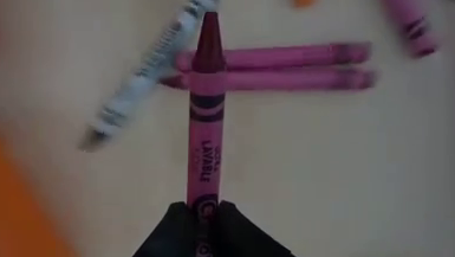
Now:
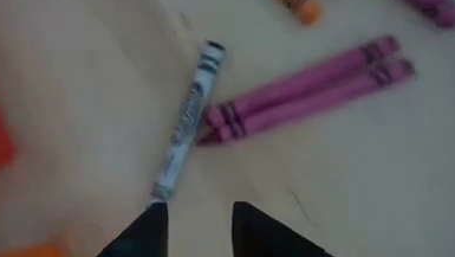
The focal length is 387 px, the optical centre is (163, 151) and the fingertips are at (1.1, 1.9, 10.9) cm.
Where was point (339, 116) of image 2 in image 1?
[295, 102]
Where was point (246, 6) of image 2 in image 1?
out of view
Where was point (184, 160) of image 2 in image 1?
[144, 94]
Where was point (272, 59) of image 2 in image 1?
[255, 27]
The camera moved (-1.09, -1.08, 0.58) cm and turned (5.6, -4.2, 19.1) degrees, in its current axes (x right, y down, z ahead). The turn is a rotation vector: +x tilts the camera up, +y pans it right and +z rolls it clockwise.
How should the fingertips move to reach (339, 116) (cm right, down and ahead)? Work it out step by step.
In image 1: (295, 102)
Lens distortion: small
Without the rotation = (295, 102) rotated by (-5.6, 4.2, -19.1) degrees = (307, 93)
Parallax in x = 307 - 339 = -32 px
Pixels from centre = 307 - 163 = 144 px
Depth = (focal length * move right - pixels from centre * move ahead) / parallax = (387 * (-1.09) - 144 * 0.58) / (-32) = (-421.83 - 83.52) / (-32) = -505.35 / (-32) = 15.8 cm
Right of the camera = (x - centre x) * depth / focal length = (339 - 163) * 15.8 / 387 = 7.2 cm
Down from the camera = (y - centre y) * depth / focal length = (116 - 151) * 15.8 / 387 = -1.4 cm
Offset = (right, down, depth) - fingertips = (7.2, -1.4, 15.8) - (1.1, 1.9, 10.9) = (6.1, -3.3, 4.9) cm
Between the fingers? no
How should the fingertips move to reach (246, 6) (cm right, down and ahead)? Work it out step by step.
In image 1: out of view, so can't triangulate
Depth: about 16.3 cm
Right of the camera = (x - centre x) * depth / focal length = (246 - 163) * 16.3 / 387 = 3.5 cm
Down from the camera = (y - centre y) * depth / focal length = (6 - 151) * 16.3 / 387 = -6.1 cm
Offset = (right, down, depth) - fingertips = (3.5, -6.1, 16.3) - (1.1, 1.9, 10.9) = (2.4, -8.0, 5.4) cm
Between the fingers? no
